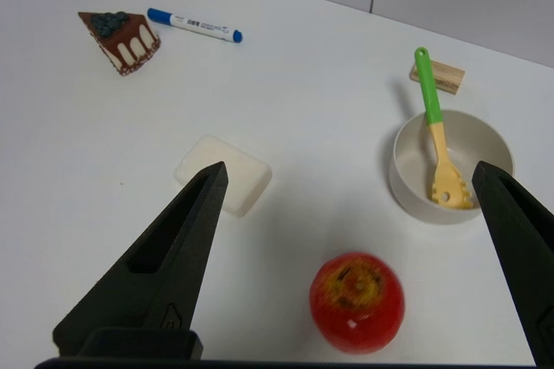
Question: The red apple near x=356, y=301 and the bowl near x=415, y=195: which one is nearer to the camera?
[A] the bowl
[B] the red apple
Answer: B

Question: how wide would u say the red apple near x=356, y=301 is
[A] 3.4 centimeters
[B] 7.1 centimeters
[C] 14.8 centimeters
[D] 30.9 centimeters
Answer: B

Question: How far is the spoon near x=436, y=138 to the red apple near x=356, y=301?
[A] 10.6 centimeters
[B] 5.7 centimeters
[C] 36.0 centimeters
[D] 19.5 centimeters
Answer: D

